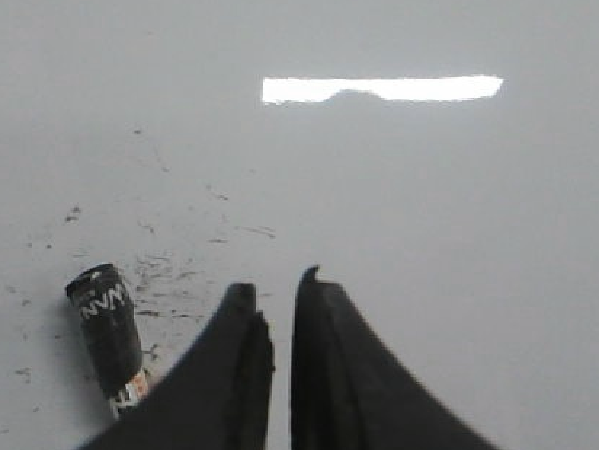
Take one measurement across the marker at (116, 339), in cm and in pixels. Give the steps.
True size ≈ 1.8 cm
Opposite edges: (88, 349), (136, 332)
Size in pixels = √((136 − 88)² + (349 − 332)²) = 51 px
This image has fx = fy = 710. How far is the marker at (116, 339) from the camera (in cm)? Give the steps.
Depth = focal length × true size ÷ size in pixels = 710 × 1.8 ÷ 51 = 25.1 cm
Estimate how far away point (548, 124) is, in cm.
29.9
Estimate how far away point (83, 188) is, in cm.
27.8
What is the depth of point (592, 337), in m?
0.311
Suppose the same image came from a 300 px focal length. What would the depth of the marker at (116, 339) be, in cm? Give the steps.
Depth = focal length × true size ÷ size in pixels = 300 × 1.8 ÷ 51 = 10.6 cm
